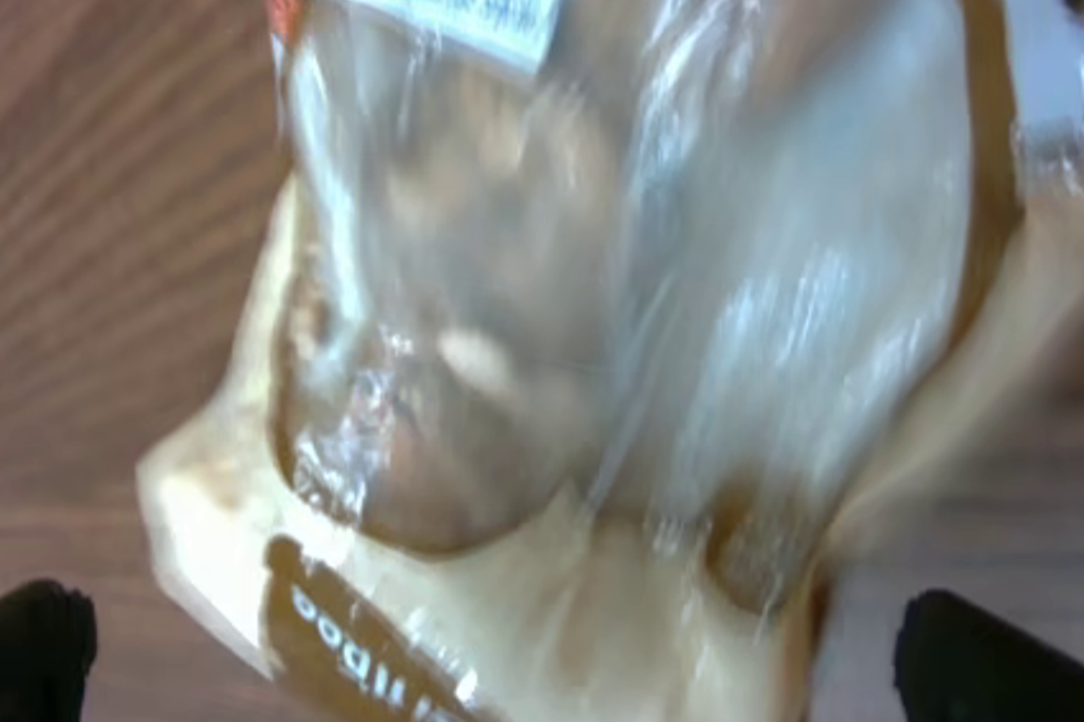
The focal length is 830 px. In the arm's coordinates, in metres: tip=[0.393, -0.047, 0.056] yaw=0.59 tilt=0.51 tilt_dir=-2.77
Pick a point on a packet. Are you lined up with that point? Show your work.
Packet: at (740, 177)
Going straight down, the gripper lands at: (681, 424)
Offset right in the image ≈ 0.006 m
Offset up in the image ≈ 0.044 m
Image right, in the arm's axes = (cos(yaw), sin(yaw)) = (cos(0.59), sin(0.59)) = (0.831, 0.556)
Image up, in the arm's axes = (-sin(yaw), cos(yaw)) = (-0.556, 0.831)
Move = offset right · image right + offset up · image up = 0.006 · (0.831, 0.556) + 0.044 · (-0.556, 0.831) = (-0.019, 0.040) m
New position = tip + move = (0.393, -0.047) + (-0.019, 0.040) = (0.374, -0.007) m
Length of the move = √((-0.019)² + 0.040²) = 0.044 m
Lined up (within 0.02 m)? 0.044 ≥ 0.02, so no
